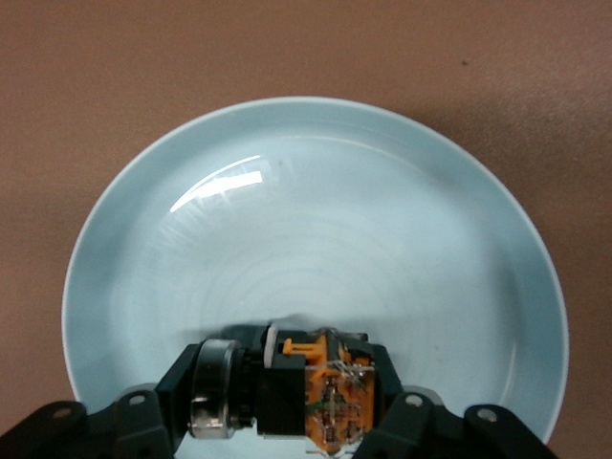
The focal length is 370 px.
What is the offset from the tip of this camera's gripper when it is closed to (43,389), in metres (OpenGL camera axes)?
(-0.117, -0.013, -0.012)

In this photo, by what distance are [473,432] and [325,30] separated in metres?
0.138

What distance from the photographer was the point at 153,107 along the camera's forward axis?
0.480ft

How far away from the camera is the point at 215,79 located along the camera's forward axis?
5.58 inches

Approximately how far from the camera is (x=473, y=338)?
142mm

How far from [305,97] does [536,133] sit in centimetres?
8.5

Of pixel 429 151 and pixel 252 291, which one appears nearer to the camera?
pixel 429 151

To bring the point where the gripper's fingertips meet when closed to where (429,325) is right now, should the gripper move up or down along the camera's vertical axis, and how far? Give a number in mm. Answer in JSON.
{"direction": "up", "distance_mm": 26}

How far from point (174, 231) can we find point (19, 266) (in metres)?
0.080

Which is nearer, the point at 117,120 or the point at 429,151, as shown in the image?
the point at 429,151

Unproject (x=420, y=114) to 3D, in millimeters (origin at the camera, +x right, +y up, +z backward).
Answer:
(41, 44, -136)

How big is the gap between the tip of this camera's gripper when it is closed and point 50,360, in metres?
0.112

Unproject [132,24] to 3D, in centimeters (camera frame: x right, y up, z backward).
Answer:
(-6.8, 8.1, -14.1)

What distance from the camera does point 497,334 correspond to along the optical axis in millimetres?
140

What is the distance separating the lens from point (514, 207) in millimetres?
124

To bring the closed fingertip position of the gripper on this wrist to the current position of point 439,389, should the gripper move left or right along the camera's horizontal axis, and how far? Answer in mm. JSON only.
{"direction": "right", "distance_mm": 63}

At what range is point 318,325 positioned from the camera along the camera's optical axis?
150 mm

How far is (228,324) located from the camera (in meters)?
0.154

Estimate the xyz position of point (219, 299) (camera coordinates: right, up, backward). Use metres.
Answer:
(-0.037, -0.027, -0.152)

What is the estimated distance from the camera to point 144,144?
15.0 centimetres

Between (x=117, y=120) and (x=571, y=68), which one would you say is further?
(x=117, y=120)

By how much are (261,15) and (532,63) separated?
0.099 meters

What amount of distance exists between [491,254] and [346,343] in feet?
0.204

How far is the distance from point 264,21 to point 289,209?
7.0 cm

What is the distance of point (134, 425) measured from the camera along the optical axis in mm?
97
